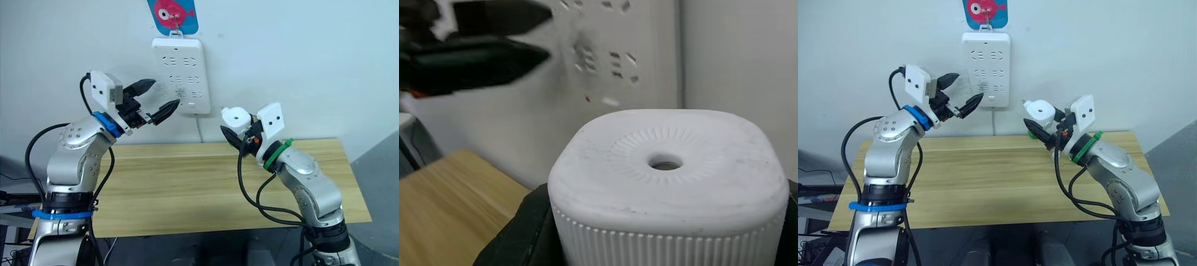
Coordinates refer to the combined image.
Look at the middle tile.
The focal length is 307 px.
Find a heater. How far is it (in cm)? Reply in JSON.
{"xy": [666, 213], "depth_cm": 5.9}
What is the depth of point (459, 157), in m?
0.56
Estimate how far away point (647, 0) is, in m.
0.17
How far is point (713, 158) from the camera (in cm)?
7.6
